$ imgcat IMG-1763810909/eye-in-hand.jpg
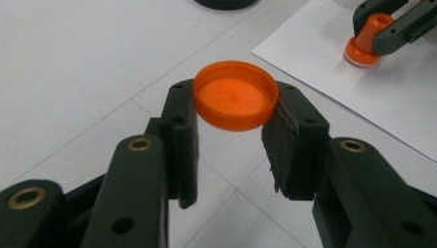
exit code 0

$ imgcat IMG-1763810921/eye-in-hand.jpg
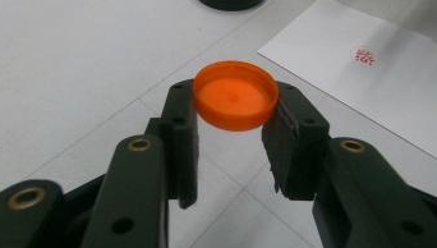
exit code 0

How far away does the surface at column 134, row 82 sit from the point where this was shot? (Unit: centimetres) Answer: 19.4 cm
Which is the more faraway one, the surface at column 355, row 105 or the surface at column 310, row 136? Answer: the surface at column 355, row 105
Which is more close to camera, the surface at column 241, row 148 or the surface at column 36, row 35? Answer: the surface at column 241, row 148
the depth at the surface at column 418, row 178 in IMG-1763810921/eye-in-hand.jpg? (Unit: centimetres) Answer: 16.3 cm
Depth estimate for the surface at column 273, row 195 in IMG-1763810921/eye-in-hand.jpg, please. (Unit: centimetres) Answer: 15.3 cm
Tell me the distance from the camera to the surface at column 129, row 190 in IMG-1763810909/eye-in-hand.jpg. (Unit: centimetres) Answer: 6.1 cm
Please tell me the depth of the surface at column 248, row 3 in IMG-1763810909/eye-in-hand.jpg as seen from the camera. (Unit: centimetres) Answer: 24.5 cm
